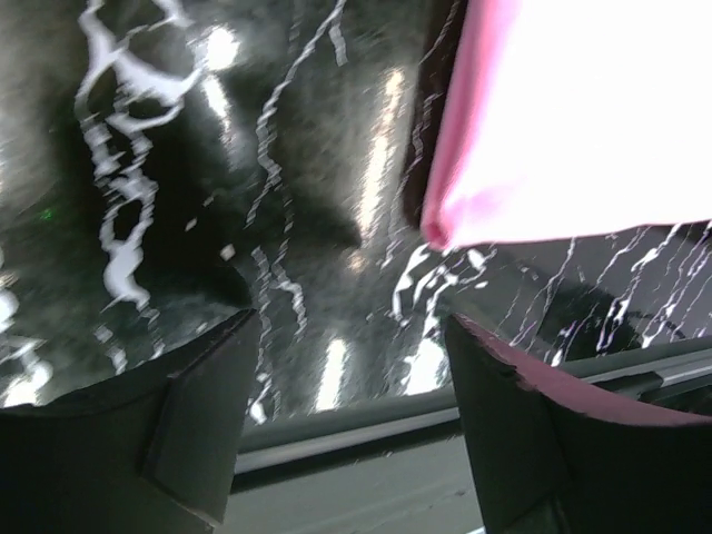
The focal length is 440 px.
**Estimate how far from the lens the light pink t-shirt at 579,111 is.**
162 millimeters.

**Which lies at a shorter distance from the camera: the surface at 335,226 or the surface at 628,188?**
The surface at 335,226.

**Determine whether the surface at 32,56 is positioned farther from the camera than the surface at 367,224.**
No.

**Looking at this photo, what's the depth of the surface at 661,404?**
384 millimeters.

